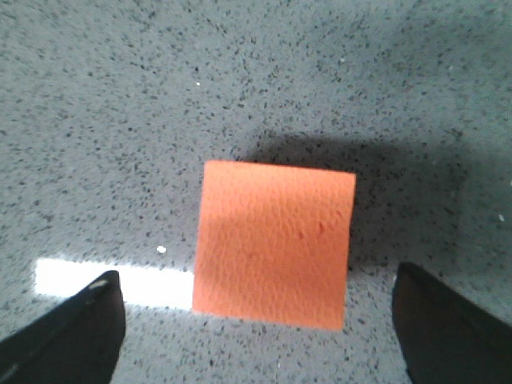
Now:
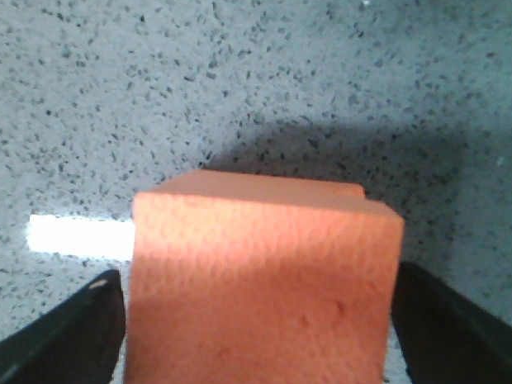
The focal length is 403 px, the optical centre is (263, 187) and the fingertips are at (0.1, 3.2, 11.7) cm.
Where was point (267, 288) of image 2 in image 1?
[279, 216]
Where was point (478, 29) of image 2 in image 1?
[415, 77]
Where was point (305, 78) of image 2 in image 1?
[303, 107]
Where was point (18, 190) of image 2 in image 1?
[105, 182]
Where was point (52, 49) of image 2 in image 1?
[135, 87]
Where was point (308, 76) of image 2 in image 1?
[305, 106]
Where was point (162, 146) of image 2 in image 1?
[206, 152]
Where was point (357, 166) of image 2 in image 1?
[338, 166]
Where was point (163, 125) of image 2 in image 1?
[207, 138]
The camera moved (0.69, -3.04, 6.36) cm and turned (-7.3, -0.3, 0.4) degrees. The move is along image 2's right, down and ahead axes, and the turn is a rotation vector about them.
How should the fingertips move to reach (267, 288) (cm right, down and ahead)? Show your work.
Match in image 1: (279, 216)
Lens distortion: small
Corrected for the turn = (279, 216) rotated by (7.3, 0.3, -0.4) degrees = (281, 164)
Disparity in y = 164 − 288 = -124 px
Pixels from centre = 164 − 187 = -23 px
Depth = (focal length × move down − pixels from centre × move ahead) / disparity = (403 × (-3.04) − (-23) × 6.36) / (-124) = (-1225.12 − (-146.28)) / (-124) = -1078.84 / (-124) = 8.7 cm
Right of the camera = (x − centre x) × depth / focal length = (267 − 263) × 8.7 / 403 = 0.1 cm
Down from the camera = (y − centre y) × depth / focal length = (288 − 187) × 8.7 / 403 = 2.2 cm
Offset = (right, down, depth) − fingertips = (0.1, 2.2, 8.7) − (0.1, 3.2, 11.7) = (0.0, -1.0, -3.0) cm
Between the fingers? no
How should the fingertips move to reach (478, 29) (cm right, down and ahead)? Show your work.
Match in image 1: (415, 77)
Lens distortion: small
Corrected for the turn = (415, 77) rotated by (7.3, 0.3, -0.4) degrees = (423, 18)
Disparity in x = 423 − 478 = -55 px
Pixels from centre = 423 − 263 = 160 px
Depth = (focal length × move right − pixels from centre × move ahead) / disparity = (403 × 0.69 − 160 × 6.36) / (-55) = (278.07 − 1017.6) / (-55) = -739.53 / (-55) = 13.4 cm
Right of the camera = (x − centre x) × depth / focal length = (478 − 263) × 13.4 / 403 = 7.1 cm
Down from the camera = (y − centre y) × depth / focal length = (29 − 187) × 13.4 / 403 = -5.3 cm
Offset = (right, down, depth) − fingertips = (7.1, -5.3, 13.4) − (0.1, 3.2, 11.7) = (7.0, -8.5, 1.7) cm
Between the fingers? no
